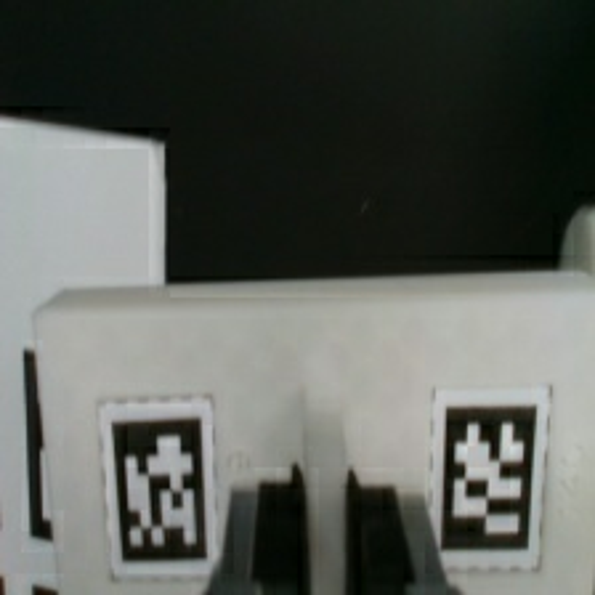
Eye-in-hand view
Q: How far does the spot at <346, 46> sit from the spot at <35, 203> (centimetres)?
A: About 12.5 cm.
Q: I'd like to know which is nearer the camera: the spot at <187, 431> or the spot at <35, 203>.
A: The spot at <187, 431>.
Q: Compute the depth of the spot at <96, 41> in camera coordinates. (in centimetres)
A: About 15.5 cm.
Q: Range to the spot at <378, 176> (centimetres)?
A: About 15.1 cm.
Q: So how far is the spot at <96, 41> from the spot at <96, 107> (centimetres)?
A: About 1.3 cm.
